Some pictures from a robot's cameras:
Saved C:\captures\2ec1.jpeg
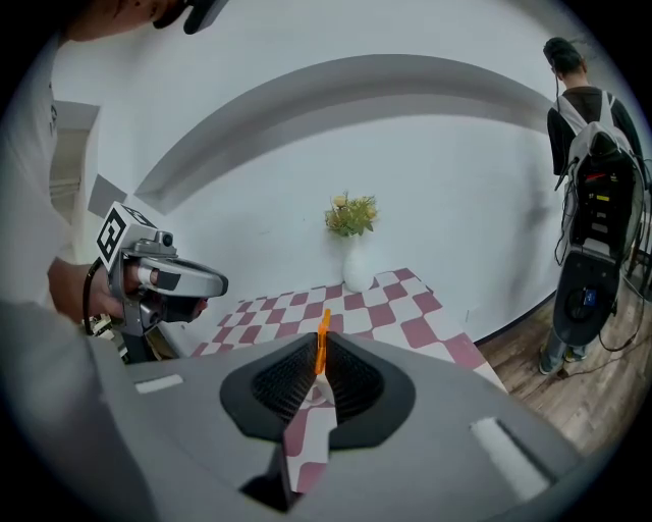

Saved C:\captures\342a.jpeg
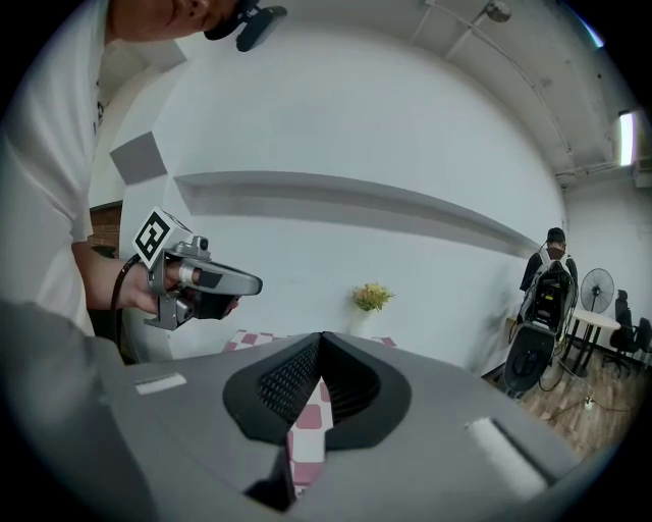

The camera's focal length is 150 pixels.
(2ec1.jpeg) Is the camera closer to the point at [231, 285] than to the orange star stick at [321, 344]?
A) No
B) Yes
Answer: A
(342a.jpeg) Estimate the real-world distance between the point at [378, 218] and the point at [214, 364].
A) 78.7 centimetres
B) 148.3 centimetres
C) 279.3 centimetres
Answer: A
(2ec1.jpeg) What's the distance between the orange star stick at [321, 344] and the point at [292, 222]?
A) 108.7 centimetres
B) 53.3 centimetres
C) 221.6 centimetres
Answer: B
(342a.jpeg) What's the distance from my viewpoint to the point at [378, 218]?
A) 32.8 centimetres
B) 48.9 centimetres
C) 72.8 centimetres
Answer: C
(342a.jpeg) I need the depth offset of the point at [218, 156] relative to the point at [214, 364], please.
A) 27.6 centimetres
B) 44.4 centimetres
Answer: B
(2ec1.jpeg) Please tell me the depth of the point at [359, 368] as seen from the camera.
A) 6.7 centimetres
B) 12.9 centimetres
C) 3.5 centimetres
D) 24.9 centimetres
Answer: A
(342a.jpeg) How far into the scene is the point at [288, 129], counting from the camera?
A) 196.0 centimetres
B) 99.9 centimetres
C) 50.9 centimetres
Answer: C
